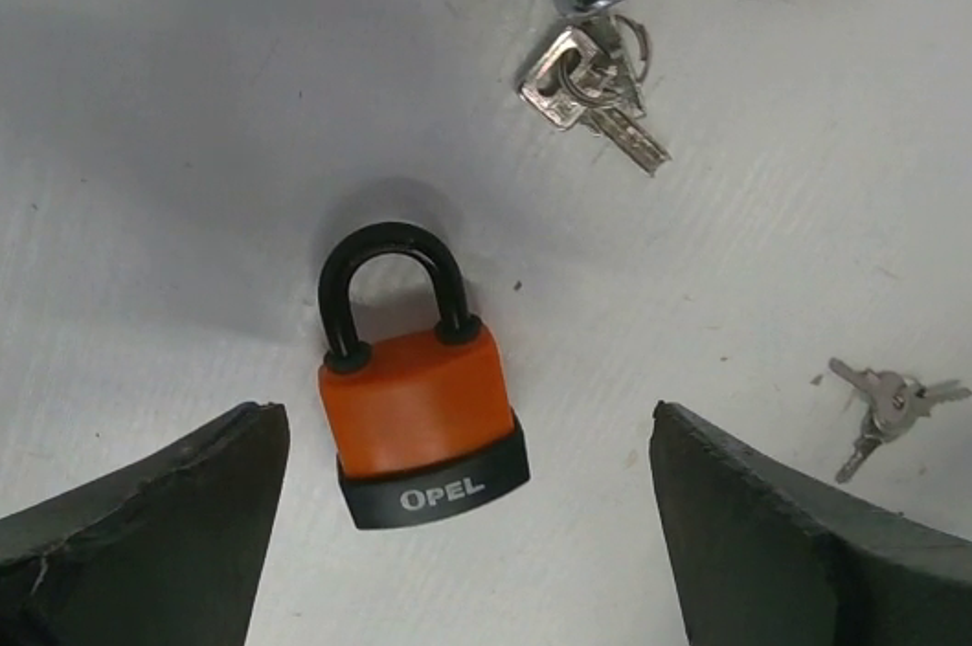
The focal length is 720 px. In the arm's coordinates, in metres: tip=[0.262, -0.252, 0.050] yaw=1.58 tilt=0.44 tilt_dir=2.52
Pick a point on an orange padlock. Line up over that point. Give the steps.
Orange padlock: pixel (429, 434)
Where the gripper would land: (448, 381)
Gap right in the image ≈ -0.005 m
Gap up in the image ≈ -0.013 m
Image right, in the arm's axes = (cos(yaw), sin(yaw)) = (cos(1.58), sin(1.58)) = (-0.009, 1.000)
Image up, in the arm's axes = (-sin(yaw), cos(yaw)) = (-1.000, -0.009)
Move = gap right × image right + gap up × image up = -0.005 × (-0.009, 1.000) + (-0.013) × (-1.000, -0.009) = (0.013, -0.005) m
New position = tip + move = (0.262, -0.252) + (0.013, -0.005) = (0.275, -0.257) m
Distance to move = √(0.013² + (-0.005)²) = 0.014 m
Lined up to begin with (within 0.02 m)? 0.014 < 0.02, so yes
